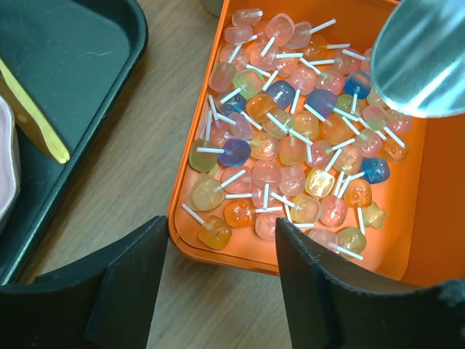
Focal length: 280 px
Robot, is the shiny silver metal scoop under 9 inches from your finger tips? yes
What lateral correction lines the TCP up with the orange tray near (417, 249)? In inches, please. 5.7 inches to the right
From where this photo was taken, how far away is the orange tray? In inches, please. 8.3 inches
